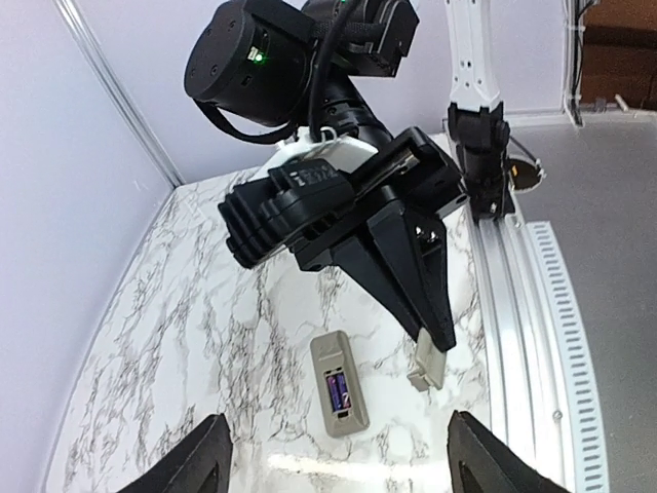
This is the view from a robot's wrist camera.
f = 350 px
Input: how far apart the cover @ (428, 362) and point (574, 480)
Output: 27 cm.
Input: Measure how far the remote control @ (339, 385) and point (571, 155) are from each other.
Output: 56 cm.
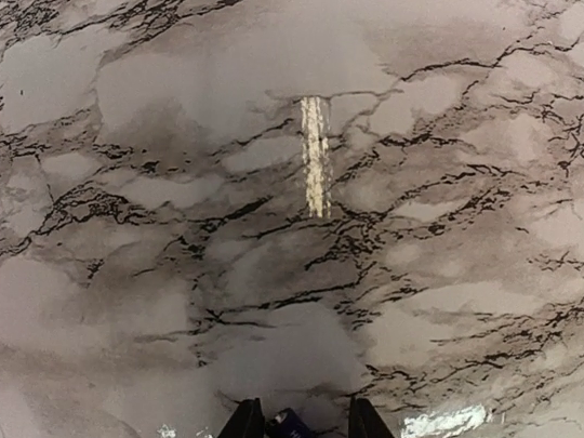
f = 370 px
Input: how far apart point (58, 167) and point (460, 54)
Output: 14 cm.
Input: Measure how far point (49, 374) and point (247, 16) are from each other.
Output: 14 cm.
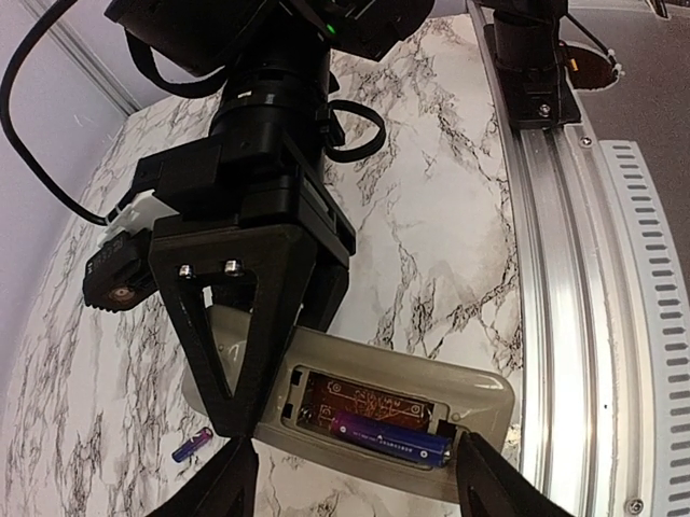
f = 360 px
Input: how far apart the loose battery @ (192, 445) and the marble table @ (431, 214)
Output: 26 cm.
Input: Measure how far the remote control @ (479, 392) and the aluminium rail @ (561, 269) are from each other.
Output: 16 cm.
